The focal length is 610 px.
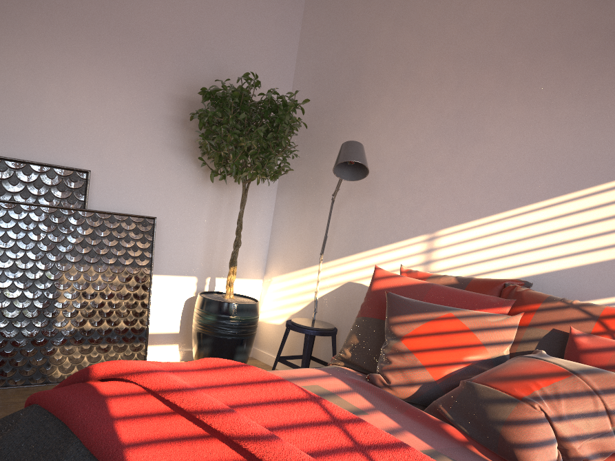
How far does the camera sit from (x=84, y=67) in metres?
3.64

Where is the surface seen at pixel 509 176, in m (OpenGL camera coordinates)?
(1.07, 0.29, -3.26)

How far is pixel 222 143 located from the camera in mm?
3944

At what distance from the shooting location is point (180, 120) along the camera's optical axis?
4.09 metres

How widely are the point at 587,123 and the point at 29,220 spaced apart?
9.66 feet

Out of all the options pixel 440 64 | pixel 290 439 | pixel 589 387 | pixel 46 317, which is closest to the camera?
pixel 290 439

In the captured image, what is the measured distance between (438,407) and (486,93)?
190 centimetres

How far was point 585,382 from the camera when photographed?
6.59 feet

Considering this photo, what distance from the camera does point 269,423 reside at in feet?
5.76

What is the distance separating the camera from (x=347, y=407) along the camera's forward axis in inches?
83.7

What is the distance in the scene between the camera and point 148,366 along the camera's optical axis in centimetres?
197

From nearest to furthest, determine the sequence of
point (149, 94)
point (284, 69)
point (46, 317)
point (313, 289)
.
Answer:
point (46, 317)
point (149, 94)
point (313, 289)
point (284, 69)

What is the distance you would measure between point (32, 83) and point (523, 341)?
9.58 feet

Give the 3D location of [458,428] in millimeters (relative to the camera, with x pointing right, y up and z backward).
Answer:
(527, -690, -2101)

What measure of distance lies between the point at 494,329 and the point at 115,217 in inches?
90.8

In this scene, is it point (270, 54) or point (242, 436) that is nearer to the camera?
point (242, 436)

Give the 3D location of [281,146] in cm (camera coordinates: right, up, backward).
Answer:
(-16, 52, -384)

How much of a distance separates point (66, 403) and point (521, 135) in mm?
2536

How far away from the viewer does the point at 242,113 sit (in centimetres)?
390

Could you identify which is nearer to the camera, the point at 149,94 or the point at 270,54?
the point at 149,94

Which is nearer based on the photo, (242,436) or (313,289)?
(242,436)

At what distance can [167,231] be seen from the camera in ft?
13.5

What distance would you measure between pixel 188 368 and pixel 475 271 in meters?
1.78
